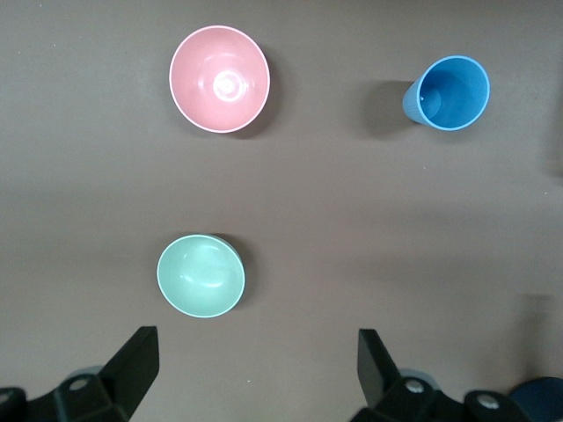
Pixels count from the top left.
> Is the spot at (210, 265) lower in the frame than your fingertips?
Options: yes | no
no
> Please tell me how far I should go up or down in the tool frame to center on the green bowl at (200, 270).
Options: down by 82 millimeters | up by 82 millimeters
down by 82 millimeters
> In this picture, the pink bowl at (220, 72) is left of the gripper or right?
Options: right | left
left
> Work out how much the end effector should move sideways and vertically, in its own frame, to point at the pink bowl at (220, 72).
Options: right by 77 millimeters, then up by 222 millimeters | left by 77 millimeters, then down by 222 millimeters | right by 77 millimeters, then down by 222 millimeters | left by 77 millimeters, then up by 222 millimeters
left by 77 millimeters, then up by 222 millimeters
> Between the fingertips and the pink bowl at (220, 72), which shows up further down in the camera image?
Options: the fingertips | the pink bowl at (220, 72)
the fingertips
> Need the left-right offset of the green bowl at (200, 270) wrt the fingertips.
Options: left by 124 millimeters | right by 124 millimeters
left by 124 millimeters
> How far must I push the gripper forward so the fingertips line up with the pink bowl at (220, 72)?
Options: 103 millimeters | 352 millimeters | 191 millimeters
352 millimeters
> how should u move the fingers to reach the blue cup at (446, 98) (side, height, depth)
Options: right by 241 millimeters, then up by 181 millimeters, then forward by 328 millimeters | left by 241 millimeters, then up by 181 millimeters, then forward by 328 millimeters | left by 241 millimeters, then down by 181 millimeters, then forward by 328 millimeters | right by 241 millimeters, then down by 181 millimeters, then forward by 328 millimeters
right by 241 millimeters, then up by 181 millimeters, then forward by 328 millimeters
